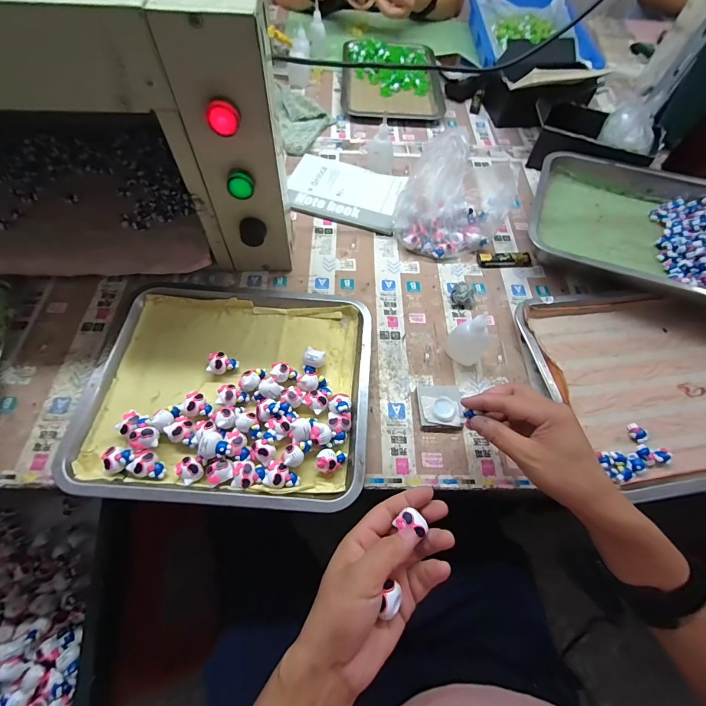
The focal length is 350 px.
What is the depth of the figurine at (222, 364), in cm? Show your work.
Endpoints: (207, 363), (239, 363)
True span ≈ 3.8 cm
Span in the image = 239 - 207 = 32 px
Depth = focal length · true span / span in the image = 350 · 3.8 / 32 = 41.6 cm
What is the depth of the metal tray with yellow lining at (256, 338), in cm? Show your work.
Endpoints: (55, 451), (366, 451)
True span ≈ 36.1 cm
Span in the image = 366 - 55 = 311 px
Depth = focal length · true span / span in the image = 350 · 36.1 / 311 = 40.6 cm
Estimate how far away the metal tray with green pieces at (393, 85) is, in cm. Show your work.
Endpoints: (341, 83), (441, 83)
True span ≈ 21.3 cm
Span in the image = 441 - 341 = 100 px
Depth = focal length · true span / span in the image = 350 · 21.3 / 100 = 74.5 cm
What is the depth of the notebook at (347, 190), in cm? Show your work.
Endpoints: (288, 178), (395, 206)
True span ≈ 18.5 cm
Span in the image = √((395 - 288)² + (206 - 178)²) = 111 px
Depth = focal length · true span / span in the image = 350 · 18.5 / 111 = 58.3 cm
